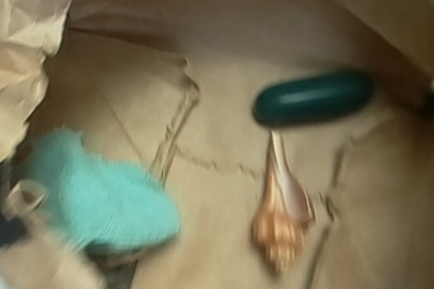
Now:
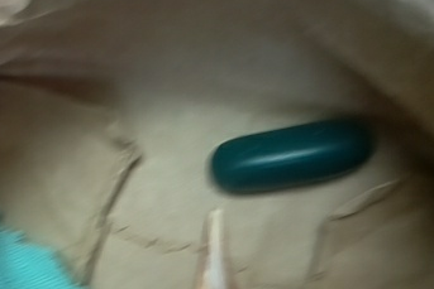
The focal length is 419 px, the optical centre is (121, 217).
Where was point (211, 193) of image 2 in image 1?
[254, 127]
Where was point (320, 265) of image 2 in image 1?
[340, 177]
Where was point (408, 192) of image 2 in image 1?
[399, 124]
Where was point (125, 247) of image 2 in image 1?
[189, 168]
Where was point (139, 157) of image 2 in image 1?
[198, 97]
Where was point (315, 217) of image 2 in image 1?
[332, 145]
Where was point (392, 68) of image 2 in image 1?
[400, 25]
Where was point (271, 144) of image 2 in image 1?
[306, 85]
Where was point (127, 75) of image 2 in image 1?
[187, 32]
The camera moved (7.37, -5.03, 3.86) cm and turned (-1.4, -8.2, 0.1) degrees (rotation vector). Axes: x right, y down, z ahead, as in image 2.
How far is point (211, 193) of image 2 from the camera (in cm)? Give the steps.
Same point in image 1: (254, 127)
Lens distortion: small
With the camera's turn undone = (254, 127) rotated by (1.4, 8.2, -0.1) degrees = (324, 110)
Shift in x = 324 − 211 = 113 px
Pixels from centre = 324 − 121 = 203 px
Depth = (focal length × move right − pixels from centre × move ahead) ÷ shift = (419 × 7.37 − 203 × 3.86) ÷ 113 = (3088.03 − 783.58) ÷ 113 = 2304.45 ÷ 113 = 20.4 cm
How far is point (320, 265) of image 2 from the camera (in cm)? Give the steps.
Same point in image 1: (340, 177)
Lens distortion: small
With the camera's turn undone = (340, 177) rotated by (1.4, 8.2, -0.1) degrees = (424, 162)
Shift in x = 424 − 320 = 104 px
Pixels from centre = 424 − 121 = 303 px
Depth = (focal length × move right − pixels from centre × move ahead) ÷ shift = (419 × 7.37 − 303 × 3.86) ÷ 104 = (3088.03 − 1169.58) ÷ 104 = 1918.45 ÷ 104 = 18.4 cm
